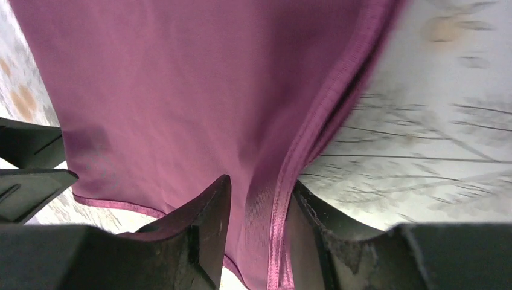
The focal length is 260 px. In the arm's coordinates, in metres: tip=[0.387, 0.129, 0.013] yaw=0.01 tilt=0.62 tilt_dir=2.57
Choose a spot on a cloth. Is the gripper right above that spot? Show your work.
Cloth: at (237, 75)
Spot straight below the gripper: (257, 180)
Error right in the image ≈ -0.015 m
Error up in the image ≈ 0.055 m
Image right, in the arm's axes = (cos(yaw), sin(yaw)) = (cos(0.01), sin(0.01)) = (1.000, 0.010)
Image up, in the arm's axes = (-sin(yaw), cos(yaw)) = (-0.010, 1.000)
Move = error right × image right + error up × image up = -0.015 × (1.000, 0.010) + 0.055 × (-0.010, 1.000) = (-0.016, 0.055) m
Goal = tip + move = (0.387, 0.129) + (-0.016, 0.055) = (0.371, 0.184) m
Length of the move = √((-0.016)² + 0.055²) = 0.057 m
Lined up (within 0.02 m)? 0.057 ≥ 0.02, so no
